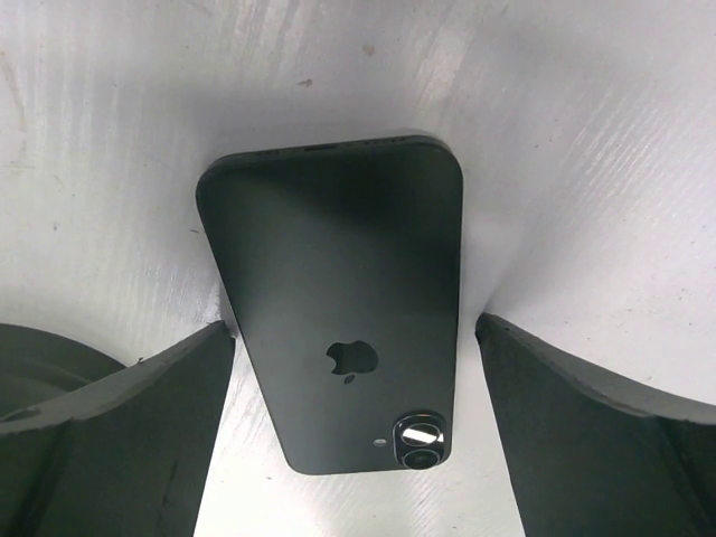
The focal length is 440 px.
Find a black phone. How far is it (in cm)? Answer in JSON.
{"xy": [337, 257], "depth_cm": 12.5}
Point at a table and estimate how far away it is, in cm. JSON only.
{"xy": [593, 134], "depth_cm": 11.1}
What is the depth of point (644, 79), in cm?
10.3
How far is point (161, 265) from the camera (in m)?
0.134
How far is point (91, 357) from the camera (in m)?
0.153
